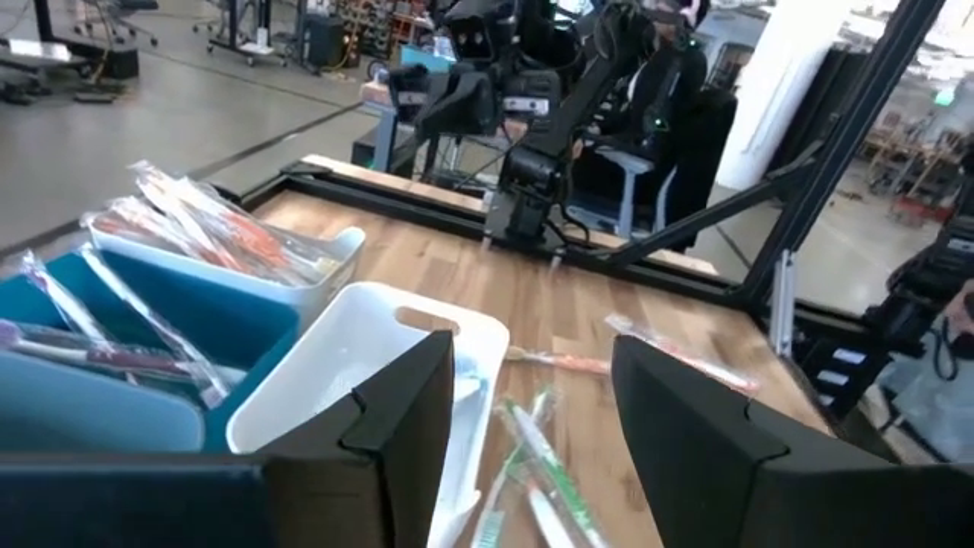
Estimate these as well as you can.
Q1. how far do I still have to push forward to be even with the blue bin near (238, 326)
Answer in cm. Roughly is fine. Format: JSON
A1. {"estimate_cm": 25}

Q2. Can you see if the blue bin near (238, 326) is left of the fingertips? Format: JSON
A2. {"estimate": true}

